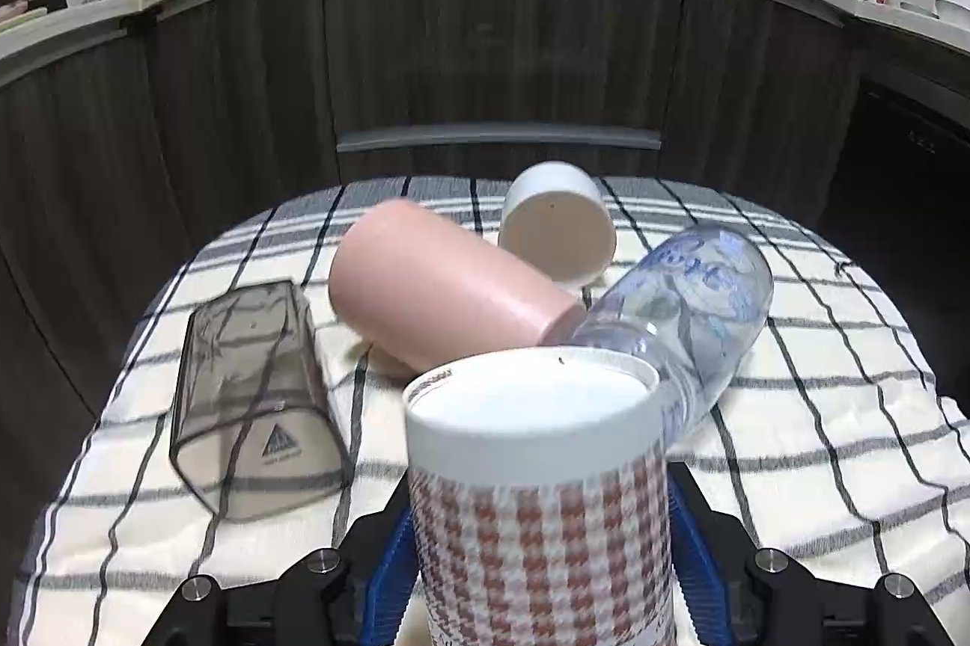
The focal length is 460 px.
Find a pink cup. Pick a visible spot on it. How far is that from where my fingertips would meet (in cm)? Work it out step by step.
Where the fingertips would meet: pixel (545, 475), depth: about 13.1 cm
Pink cup: pixel (416, 282), depth: about 18.4 cm
Forward = object depth - fingertip depth = 18.4 - 13.1 = 5.3 cm
Right of the fingertips: about -5.4 cm
Down from the fingertips: about -6.5 cm
Straight-line distance = sqrt(forward^2 + right^2 + down^2) = sqrt(5.3^2 + (-5.4)^2 + (-6.5)^2) = 10.0 cm
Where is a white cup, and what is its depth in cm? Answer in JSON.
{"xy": [557, 225], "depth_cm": 25.2}
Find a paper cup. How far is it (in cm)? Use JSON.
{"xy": [537, 451], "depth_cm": 7.3}
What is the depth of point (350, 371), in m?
0.218
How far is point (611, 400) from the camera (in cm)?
8.1
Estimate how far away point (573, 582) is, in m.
0.075
